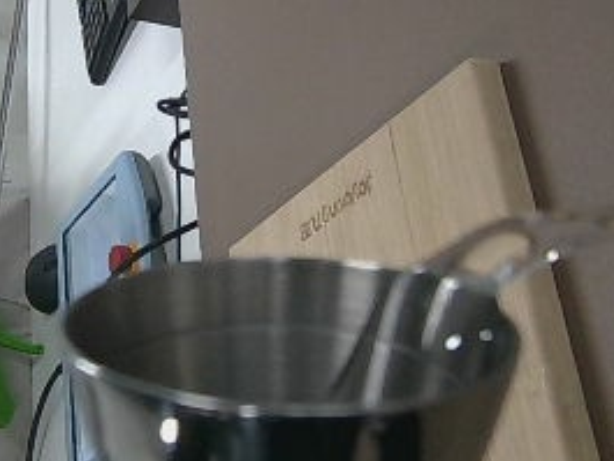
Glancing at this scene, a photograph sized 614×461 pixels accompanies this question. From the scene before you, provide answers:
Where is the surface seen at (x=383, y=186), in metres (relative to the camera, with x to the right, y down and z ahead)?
(0.037, -0.022, 0.533)

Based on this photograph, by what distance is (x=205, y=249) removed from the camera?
0.731 metres

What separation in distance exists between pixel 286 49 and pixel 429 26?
143 millimetres

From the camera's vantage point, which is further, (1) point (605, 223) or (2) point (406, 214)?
(2) point (406, 214)

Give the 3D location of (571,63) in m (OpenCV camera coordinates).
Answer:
(0.109, -0.069, 0.456)

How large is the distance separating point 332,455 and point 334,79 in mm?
455

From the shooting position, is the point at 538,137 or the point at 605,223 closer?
the point at 605,223

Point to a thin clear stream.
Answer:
[550, 232]

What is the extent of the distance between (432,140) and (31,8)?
1.172 meters

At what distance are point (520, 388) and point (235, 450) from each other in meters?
0.291

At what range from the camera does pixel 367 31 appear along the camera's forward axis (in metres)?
0.587

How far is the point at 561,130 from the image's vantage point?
1.506 ft

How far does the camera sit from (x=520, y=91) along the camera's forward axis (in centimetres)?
48.0

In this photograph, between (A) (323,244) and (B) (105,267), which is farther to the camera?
(B) (105,267)

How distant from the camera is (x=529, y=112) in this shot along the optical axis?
1.560ft

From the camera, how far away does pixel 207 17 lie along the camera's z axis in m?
0.768

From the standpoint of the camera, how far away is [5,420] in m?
1.282

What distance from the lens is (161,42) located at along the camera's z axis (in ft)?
3.579
